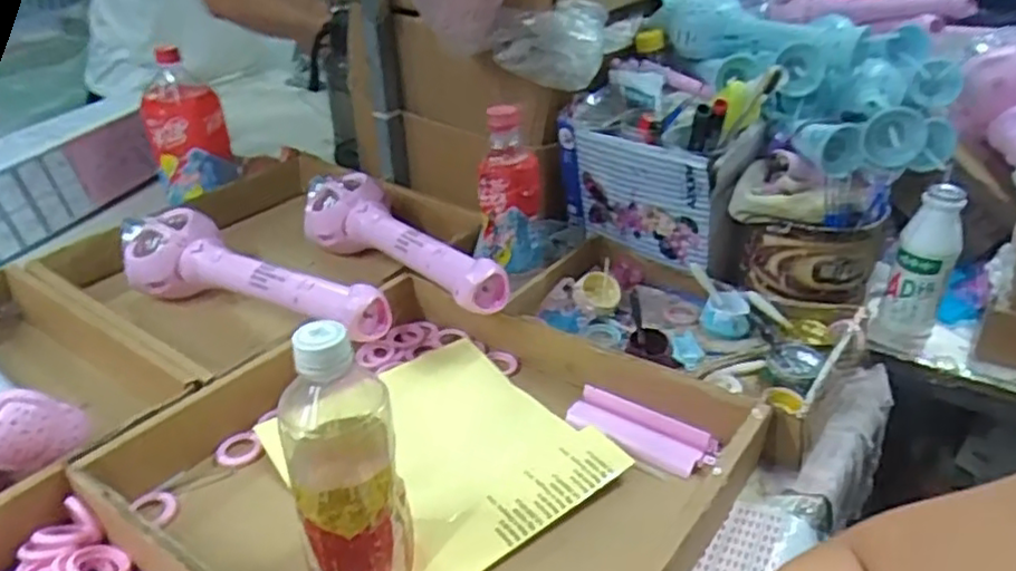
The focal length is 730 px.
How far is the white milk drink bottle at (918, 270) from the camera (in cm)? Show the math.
Opposite edges: (952, 184), (890, 350)
Actual size ~ 16.7 cm
Size in the image = sqrt((952 - 890)**2 + (350 - 184)**2) = 177 px
Distance from the camera = focal length * actual size / size in the image = 730 * 16.7 / 177 = 68.9 cm
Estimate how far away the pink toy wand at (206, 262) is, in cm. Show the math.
Opposite edges: (121, 242), (387, 300)
Actual size ~ 26.7 cm
Size in the image = sqrt((387 - 121)**2 + (300 - 242)**2) = 272 px
Distance from the camera = focal length * actual size / size in the image = 730 * 26.7 / 272 = 71.7 cm
